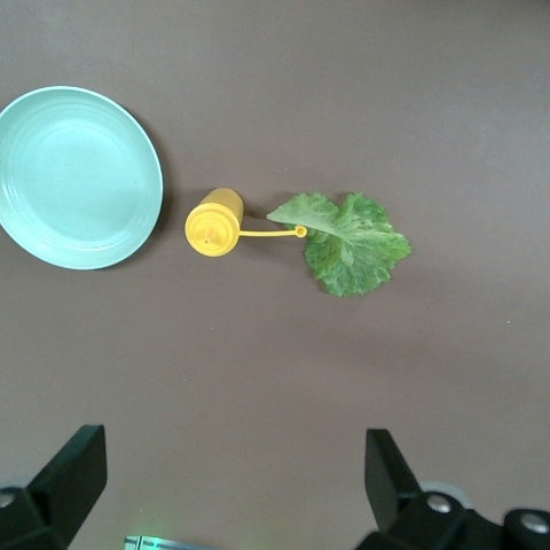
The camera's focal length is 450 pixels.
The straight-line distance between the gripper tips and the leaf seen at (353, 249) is 38.2 cm.
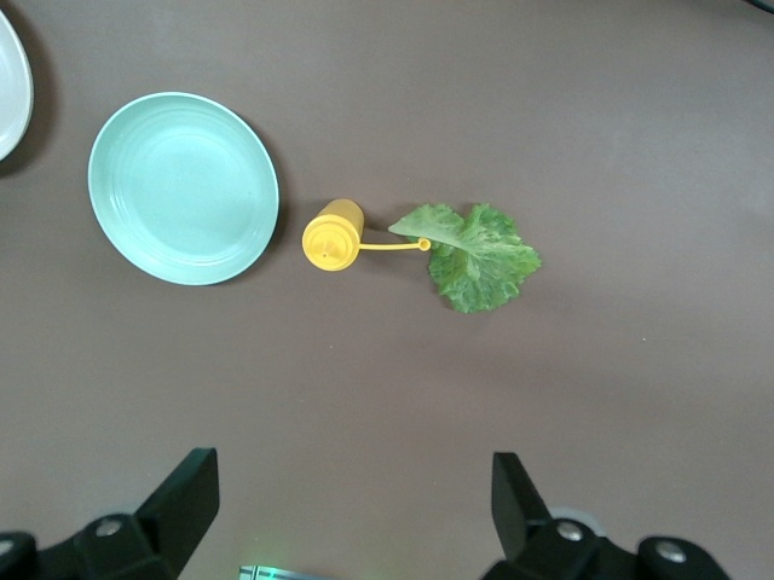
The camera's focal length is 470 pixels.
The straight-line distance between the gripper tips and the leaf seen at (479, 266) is 38.2 cm.
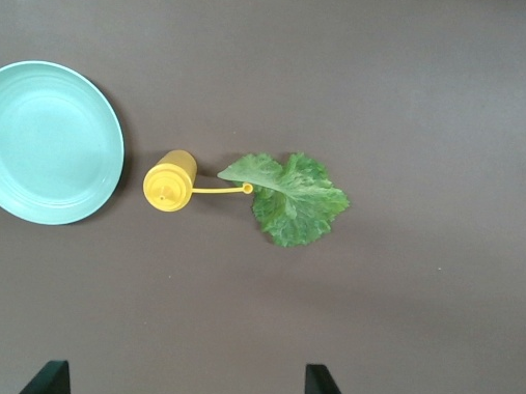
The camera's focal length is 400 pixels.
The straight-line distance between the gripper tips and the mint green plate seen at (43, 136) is 44.0 cm.
